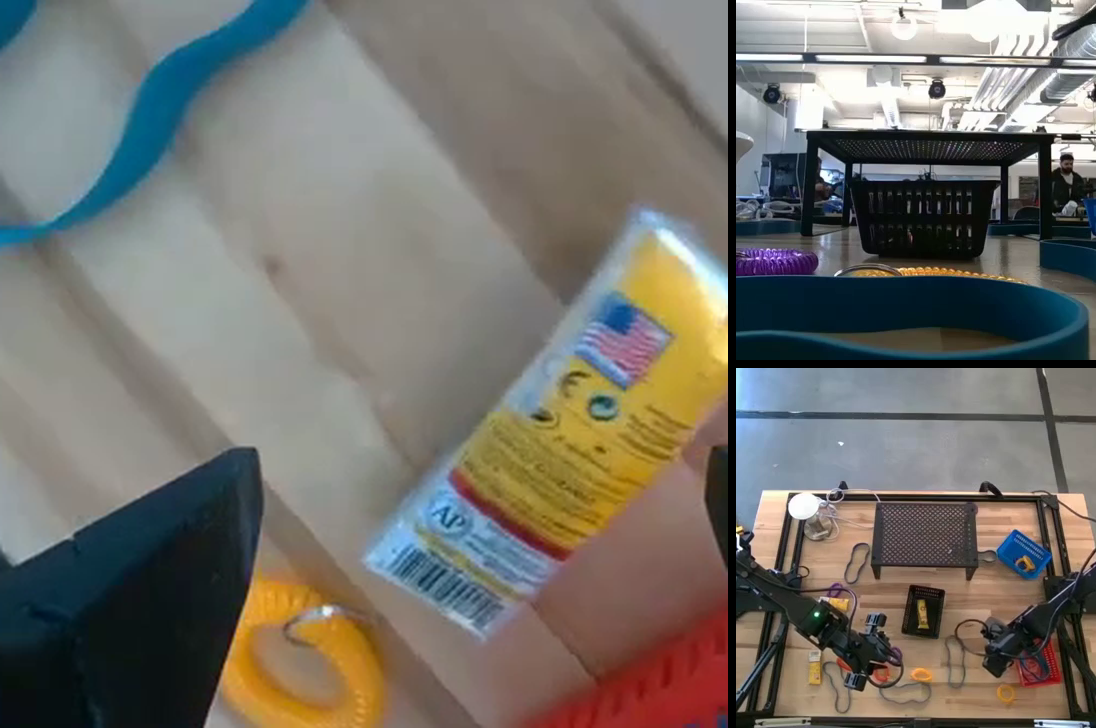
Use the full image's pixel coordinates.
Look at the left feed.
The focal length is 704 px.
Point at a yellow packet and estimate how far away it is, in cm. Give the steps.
Pixel: (577, 432)
Edges: (511, 385), (642, 489)
Apparent size = √((642 − 511)² + (489 − 385)²) = 167 px
True size ≈ 3.2 cm
Distance from the camera = focal length × true size ÷ apparent size = 704 × 3.2 ÷ 167 = 13.5 cm
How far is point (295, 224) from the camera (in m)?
0.15
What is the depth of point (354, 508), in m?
0.17
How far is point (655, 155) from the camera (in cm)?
12.9
